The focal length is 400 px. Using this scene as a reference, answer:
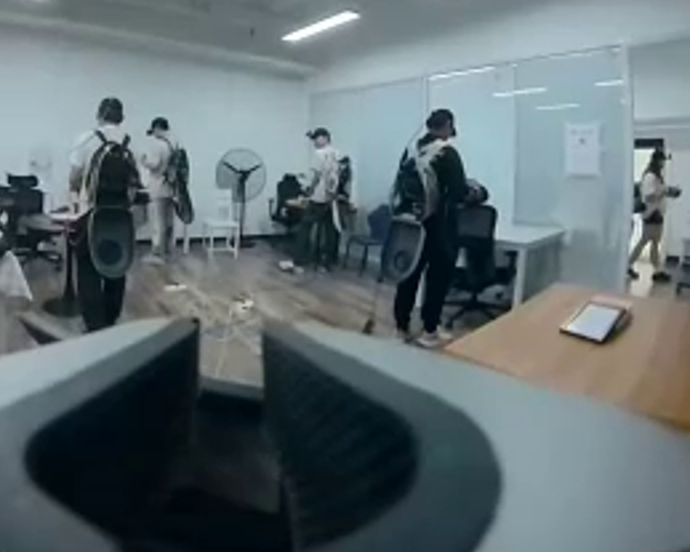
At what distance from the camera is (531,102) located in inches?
145.03

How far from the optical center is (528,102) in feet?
12.163

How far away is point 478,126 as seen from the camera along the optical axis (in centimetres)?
409.3

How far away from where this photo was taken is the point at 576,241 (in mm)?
3714

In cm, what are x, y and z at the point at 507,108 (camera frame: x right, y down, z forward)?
(171.6, -156.6, 385.4)

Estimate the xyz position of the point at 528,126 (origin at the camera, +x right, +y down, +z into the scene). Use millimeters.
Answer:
(1858, -1325, 3764)

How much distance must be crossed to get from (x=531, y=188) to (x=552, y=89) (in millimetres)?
955

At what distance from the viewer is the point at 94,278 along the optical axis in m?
2.333

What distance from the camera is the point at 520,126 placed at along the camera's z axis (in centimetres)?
381.5

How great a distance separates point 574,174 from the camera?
11.803 feet

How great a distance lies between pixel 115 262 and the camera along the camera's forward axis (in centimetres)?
227.8

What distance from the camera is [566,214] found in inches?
146.70

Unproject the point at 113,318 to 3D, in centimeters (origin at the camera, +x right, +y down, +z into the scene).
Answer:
(-152.7, 37.5, 253.0)
